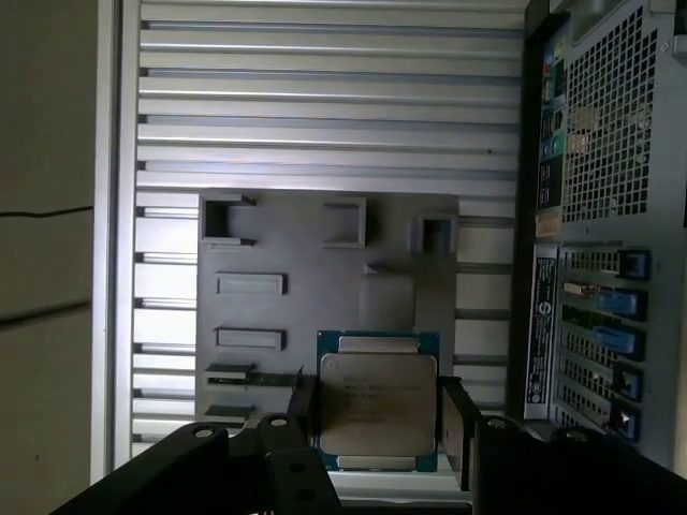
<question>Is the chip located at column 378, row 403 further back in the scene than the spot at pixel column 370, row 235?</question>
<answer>No.</answer>
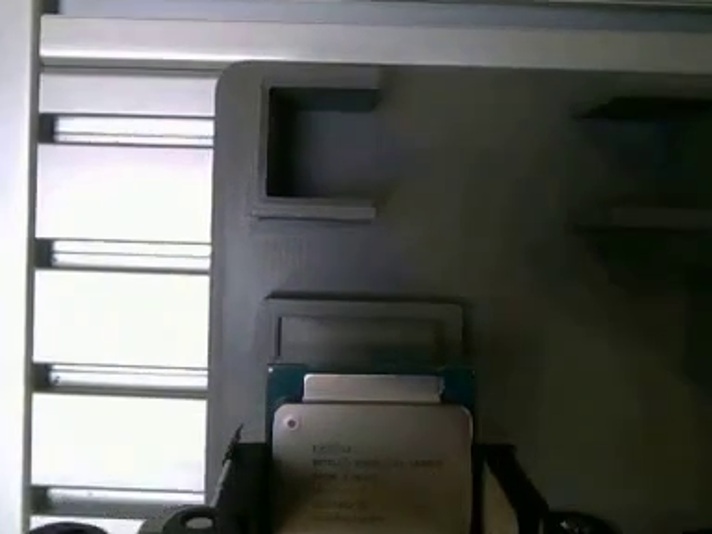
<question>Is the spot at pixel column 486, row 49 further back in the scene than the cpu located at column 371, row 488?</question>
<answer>Yes.</answer>
